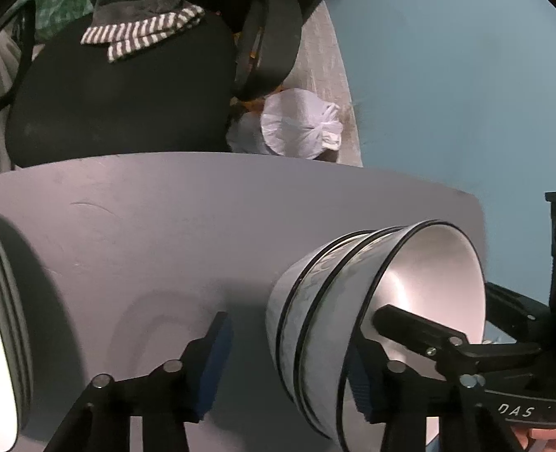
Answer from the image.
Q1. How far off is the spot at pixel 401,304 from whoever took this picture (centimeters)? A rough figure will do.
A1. About 16 centimeters.

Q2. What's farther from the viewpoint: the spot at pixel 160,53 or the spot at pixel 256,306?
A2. The spot at pixel 160,53.

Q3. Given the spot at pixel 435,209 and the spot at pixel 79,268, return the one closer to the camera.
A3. The spot at pixel 79,268.

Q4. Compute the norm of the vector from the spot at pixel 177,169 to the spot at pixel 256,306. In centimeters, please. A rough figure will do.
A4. About 11 centimeters.

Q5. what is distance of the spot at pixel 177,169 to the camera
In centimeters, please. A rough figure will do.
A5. About 16 centimeters.

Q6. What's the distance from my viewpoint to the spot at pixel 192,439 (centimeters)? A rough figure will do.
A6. About 15 centimeters.

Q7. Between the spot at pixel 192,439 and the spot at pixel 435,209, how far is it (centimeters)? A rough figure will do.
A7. About 34 centimeters.

